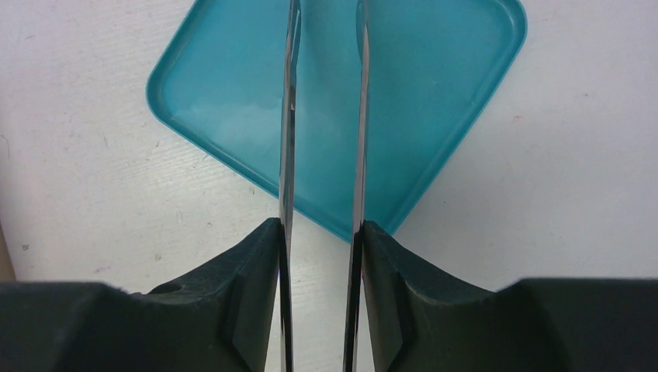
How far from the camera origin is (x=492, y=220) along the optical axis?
225mm

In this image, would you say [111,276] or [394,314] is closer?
[394,314]

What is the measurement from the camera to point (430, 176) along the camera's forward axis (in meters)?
0.222

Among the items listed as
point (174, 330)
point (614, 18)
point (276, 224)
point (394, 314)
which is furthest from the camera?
point (614, 18)

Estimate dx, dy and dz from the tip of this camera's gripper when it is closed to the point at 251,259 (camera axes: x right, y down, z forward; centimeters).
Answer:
(-1.8, 0.3, -5.4)

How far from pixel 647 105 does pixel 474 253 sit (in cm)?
14.8

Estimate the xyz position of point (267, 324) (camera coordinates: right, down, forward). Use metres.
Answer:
(-0.020, 0.046, 0.111)

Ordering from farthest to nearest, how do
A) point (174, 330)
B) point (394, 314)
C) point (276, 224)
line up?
1. point (276, 224)
2. point (394, 314)
3. point (174, 330)

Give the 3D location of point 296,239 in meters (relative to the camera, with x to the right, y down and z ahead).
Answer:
(-0.020, 0.037, 0.229)

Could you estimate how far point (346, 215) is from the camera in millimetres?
225

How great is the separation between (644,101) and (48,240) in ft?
1.357

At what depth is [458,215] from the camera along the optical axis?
0.740 feet

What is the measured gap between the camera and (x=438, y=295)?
0.066 meters

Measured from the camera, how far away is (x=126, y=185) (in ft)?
0.750

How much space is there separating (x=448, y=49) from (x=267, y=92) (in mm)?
120

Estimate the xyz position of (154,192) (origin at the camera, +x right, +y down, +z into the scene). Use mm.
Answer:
(-118, 5, 229)

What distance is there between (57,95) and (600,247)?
1.256ft

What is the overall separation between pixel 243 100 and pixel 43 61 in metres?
0.139

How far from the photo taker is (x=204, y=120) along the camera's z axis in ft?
0.729

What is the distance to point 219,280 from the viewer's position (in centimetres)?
8.0

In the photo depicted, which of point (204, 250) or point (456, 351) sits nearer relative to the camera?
point (456, 351)

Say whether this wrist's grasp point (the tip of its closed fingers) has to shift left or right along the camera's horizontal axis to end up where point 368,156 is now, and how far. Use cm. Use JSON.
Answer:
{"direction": "right", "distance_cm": 3.1}

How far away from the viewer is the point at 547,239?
0.741 ft

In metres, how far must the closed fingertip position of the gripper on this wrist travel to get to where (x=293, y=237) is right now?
0.084

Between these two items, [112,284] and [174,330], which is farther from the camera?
[112,284]

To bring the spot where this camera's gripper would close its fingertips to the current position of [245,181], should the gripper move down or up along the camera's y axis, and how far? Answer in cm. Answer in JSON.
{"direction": "up", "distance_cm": 2.1}

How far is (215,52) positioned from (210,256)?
0.450 feet
